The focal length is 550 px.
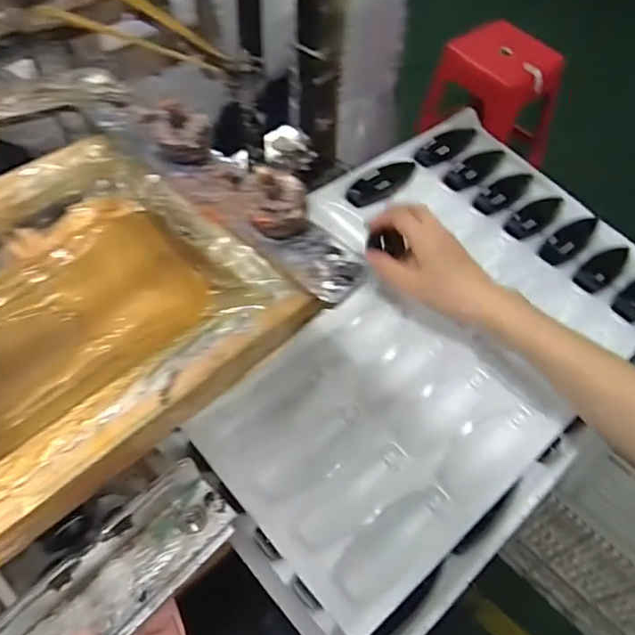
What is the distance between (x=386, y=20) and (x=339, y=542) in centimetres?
158.8

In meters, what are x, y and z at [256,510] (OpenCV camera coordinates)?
(-0.048, 0.152, 0.433)

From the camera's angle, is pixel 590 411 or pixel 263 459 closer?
pixel 590 411

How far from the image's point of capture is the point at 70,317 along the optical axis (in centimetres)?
27.2

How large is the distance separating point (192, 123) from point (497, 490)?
0.369 meters

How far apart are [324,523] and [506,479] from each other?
163mm

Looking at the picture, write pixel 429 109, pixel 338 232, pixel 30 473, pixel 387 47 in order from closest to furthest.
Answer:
pixel 30 473
pixel 338 232
pixel 387 47
pixel 429 109

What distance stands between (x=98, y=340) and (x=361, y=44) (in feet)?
5.272

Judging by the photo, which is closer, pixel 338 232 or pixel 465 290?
pixel 465 290

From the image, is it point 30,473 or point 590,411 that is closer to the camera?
point 30,473

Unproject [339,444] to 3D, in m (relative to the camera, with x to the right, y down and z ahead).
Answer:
(0.020, 0.110, 0.472)

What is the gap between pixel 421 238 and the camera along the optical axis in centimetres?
47.2

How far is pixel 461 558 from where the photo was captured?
1.478 ft

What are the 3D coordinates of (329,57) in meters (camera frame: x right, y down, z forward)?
(0.015, -0.292, 0.623)

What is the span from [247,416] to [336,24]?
42.9cm

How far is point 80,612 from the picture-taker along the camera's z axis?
0.323 metres

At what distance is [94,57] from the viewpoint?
16.51 inches

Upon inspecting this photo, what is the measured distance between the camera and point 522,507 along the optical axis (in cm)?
46.8

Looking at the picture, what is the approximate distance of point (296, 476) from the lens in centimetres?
45.5

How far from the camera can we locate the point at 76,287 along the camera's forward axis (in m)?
0.279

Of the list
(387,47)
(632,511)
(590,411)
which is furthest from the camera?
(387,47)

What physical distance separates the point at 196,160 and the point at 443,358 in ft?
1.035

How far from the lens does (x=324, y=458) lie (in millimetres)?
465
